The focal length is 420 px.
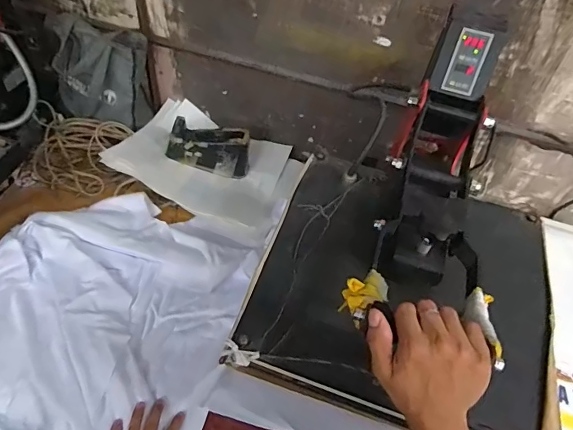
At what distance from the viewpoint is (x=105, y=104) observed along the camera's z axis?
1014mm

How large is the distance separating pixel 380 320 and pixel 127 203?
0.704 meters

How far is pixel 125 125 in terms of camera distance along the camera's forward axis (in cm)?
106.1

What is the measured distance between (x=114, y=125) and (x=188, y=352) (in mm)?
613

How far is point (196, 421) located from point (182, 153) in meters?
0.609

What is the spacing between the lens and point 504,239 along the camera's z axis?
65.6cm

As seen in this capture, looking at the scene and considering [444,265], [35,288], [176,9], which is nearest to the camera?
[444,265]

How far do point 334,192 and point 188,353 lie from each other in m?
0.396

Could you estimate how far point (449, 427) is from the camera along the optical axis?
37.8 centimetres

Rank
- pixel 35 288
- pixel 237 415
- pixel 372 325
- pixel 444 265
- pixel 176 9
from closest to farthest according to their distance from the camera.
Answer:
pixel 372 325 < pixel 444 265 < pixel 237 415 < pixel 35 288 < pixel 176 9

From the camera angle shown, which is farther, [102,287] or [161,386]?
[102,287]

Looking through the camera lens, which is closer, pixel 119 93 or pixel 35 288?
pixel 35 288

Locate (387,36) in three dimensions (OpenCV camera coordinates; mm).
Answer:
(205, -366, 862)

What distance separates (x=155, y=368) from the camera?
74.1 centimetres

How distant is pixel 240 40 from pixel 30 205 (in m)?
0.620

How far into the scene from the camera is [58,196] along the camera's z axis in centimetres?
96.9

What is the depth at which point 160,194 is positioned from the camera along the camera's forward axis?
3.284ft

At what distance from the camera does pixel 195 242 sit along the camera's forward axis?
893 millimetres

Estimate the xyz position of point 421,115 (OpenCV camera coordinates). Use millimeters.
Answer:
(209, -156, 659)

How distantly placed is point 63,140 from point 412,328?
0.974 metres

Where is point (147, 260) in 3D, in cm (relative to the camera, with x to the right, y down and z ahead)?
(-28.8, 9.3, 86.2)

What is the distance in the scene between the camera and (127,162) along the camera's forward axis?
38.38 inches

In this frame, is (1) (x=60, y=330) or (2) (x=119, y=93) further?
(2) (x=119, y=93)
